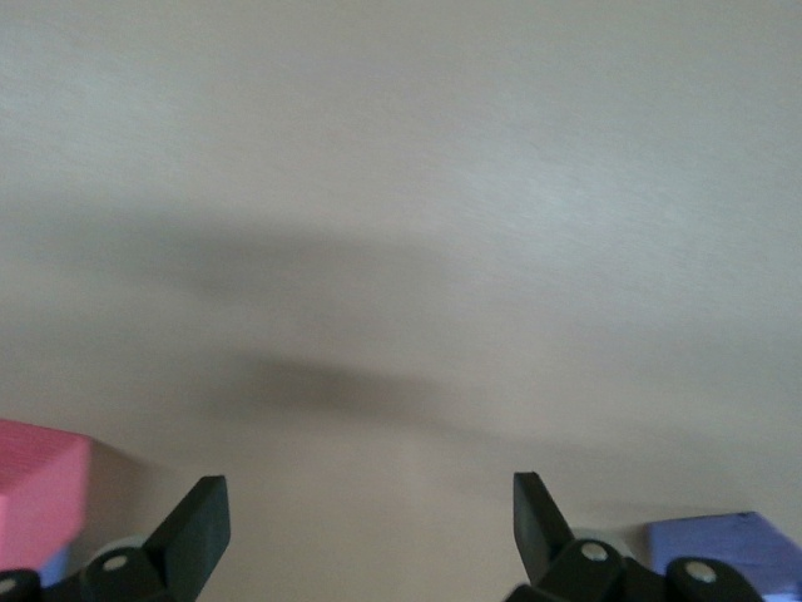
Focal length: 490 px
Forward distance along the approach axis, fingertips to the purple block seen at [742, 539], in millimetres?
85 mm

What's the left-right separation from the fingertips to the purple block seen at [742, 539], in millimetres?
194 mm right

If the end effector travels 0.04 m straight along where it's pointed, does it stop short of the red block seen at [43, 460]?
Yes

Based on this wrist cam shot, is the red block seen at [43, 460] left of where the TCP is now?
Yes

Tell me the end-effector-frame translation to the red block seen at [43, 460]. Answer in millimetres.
166 mm left / 26 mm down / 72 mm forward

